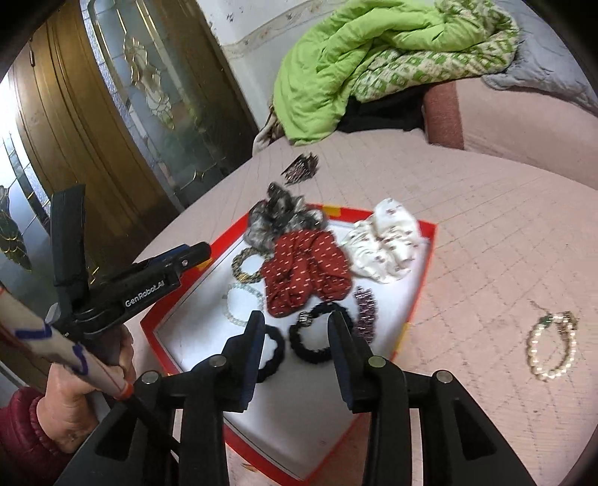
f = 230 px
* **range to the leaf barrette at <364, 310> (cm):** 18.6
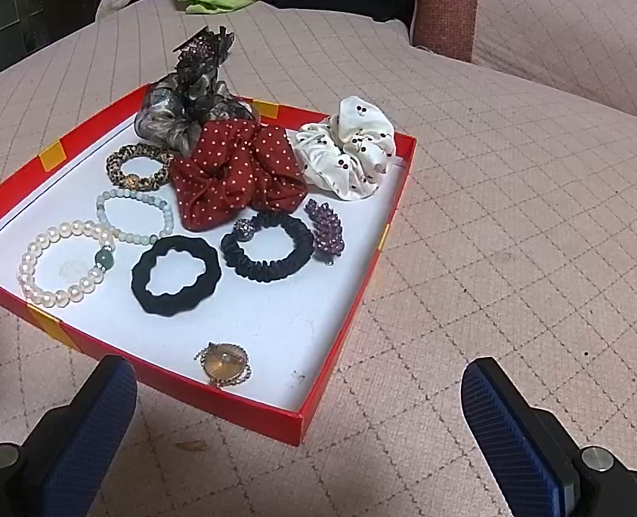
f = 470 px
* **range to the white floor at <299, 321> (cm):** 25.4
